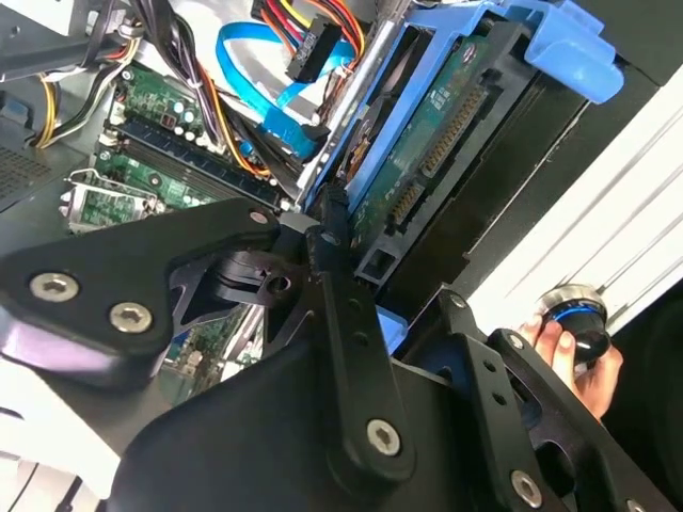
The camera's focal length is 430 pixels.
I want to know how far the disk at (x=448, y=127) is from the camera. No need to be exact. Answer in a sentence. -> That's 11 centimetres.
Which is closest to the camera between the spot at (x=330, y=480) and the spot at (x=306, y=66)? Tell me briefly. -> Should be the spot at (x=330, y=480).
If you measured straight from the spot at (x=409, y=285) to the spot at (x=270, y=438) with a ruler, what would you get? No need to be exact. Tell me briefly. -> Approximately 7 centimetres.
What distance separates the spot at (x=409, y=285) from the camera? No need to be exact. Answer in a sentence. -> The depth is 12 centimetres.
